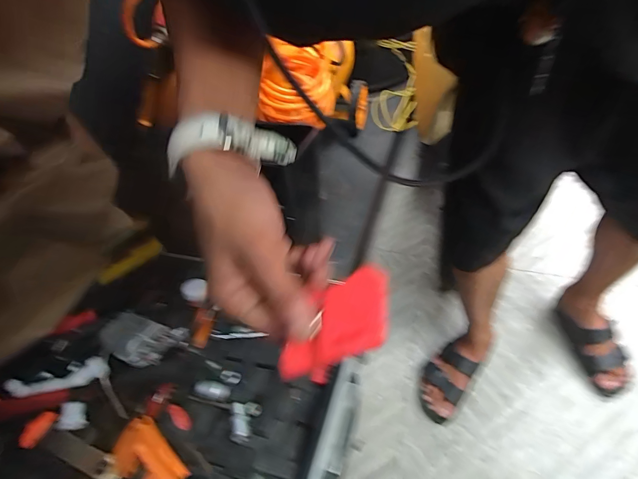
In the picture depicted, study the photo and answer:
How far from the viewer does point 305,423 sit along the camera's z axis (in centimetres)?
42.2

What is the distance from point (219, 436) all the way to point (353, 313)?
0.311 m

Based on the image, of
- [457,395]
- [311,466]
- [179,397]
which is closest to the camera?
[311,466]

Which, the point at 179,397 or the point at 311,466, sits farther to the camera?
the point at 179,397

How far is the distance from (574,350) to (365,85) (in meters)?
0.856

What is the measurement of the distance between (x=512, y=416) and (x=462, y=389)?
4.46 inches

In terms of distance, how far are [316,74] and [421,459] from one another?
0.742 meters

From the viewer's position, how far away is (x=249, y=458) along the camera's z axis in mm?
401

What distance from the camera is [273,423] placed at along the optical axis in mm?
429

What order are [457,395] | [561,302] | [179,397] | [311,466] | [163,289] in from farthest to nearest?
[561,302] > [457,395] > [163,289] > [179,397] > [311,466]

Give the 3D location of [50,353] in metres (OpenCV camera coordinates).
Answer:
(-0.375, 0.158, 0.531)

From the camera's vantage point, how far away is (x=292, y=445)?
419 mm

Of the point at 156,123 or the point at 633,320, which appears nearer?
the point at 156,123

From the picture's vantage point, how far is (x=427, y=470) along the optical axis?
26.74 inches

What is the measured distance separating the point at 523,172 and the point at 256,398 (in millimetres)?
416

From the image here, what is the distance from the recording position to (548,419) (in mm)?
710

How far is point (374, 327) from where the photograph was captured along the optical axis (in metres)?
0.206

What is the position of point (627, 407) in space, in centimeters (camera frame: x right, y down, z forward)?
(61.8, 33.4, 69.2)

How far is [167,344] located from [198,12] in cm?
38.1

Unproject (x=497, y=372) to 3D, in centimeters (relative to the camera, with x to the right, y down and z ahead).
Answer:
(40.8, 30.3, 80.5)

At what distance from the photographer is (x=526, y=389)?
0.755 metres

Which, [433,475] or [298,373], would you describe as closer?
[298,373]

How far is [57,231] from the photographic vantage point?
1.342ft
